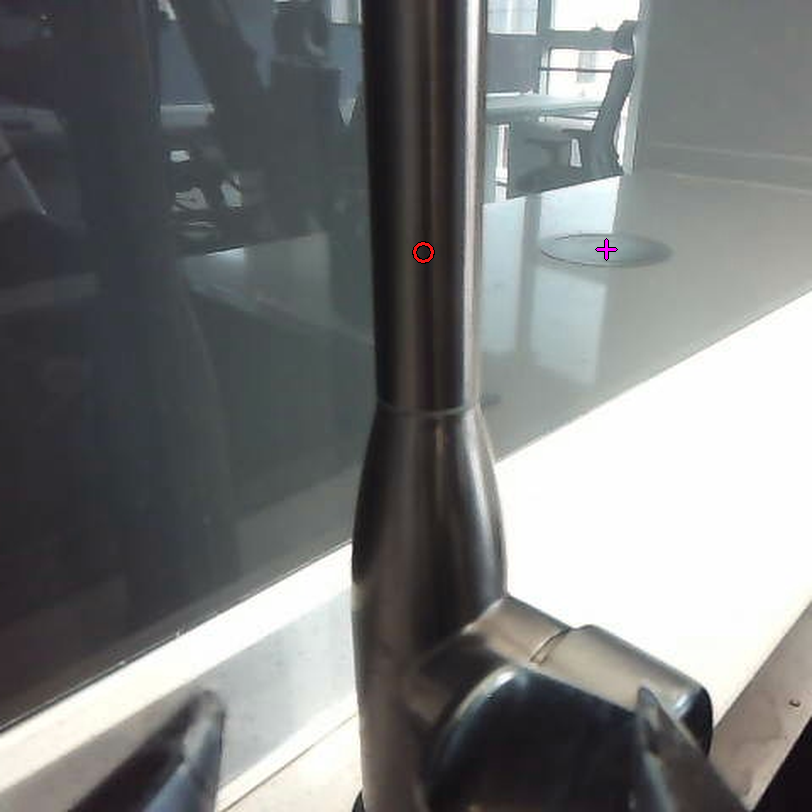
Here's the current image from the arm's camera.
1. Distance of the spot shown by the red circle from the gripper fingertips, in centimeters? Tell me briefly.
Something like 9.4 centimetres.
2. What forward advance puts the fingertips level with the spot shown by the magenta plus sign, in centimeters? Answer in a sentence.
That'd be 29.6 centimetres.
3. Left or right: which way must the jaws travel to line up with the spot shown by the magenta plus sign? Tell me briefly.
Going by the photo, right.
